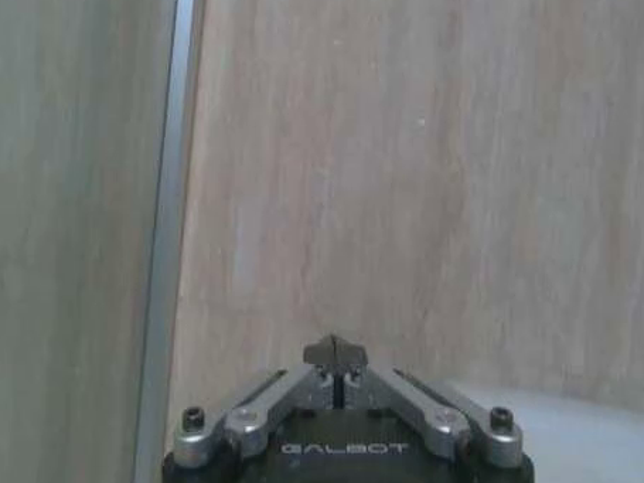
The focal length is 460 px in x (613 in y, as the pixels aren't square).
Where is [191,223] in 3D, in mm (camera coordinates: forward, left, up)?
(652, 188, 20)

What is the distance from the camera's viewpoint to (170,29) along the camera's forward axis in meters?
0.590

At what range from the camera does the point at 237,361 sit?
0.652 meters

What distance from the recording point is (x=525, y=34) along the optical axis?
2.099 ft

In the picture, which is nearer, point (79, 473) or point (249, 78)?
point (79, 473)

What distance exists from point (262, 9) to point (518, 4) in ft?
1.208

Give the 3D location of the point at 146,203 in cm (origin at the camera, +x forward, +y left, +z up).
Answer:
(60.4, 23.6, 3.8)

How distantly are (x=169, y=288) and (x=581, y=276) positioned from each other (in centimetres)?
57.7

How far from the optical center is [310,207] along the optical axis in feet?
2.122

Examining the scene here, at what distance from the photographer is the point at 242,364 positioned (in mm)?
653

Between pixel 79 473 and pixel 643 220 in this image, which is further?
pixel 643 220

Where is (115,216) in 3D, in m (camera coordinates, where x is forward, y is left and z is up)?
(0.593, 0.272, 0.025)

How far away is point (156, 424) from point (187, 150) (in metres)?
0.287

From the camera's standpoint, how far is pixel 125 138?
59.2 centimetres

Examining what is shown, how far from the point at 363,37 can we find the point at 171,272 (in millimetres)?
368

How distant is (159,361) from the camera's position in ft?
2.067

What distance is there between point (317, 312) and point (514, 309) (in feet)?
0.906

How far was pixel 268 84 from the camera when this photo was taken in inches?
25.51

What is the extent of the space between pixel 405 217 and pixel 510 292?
0.166 metres

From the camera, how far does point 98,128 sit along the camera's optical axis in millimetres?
573
